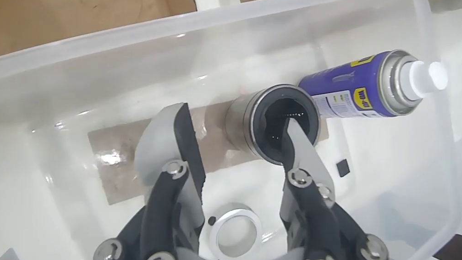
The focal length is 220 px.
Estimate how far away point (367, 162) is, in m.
0.26
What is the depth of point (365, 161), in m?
0.26
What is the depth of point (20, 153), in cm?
15.2
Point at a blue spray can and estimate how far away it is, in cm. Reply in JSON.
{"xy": [388, 83], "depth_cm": 13.1}
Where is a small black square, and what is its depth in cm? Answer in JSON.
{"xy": [343, 168], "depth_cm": 24.4}
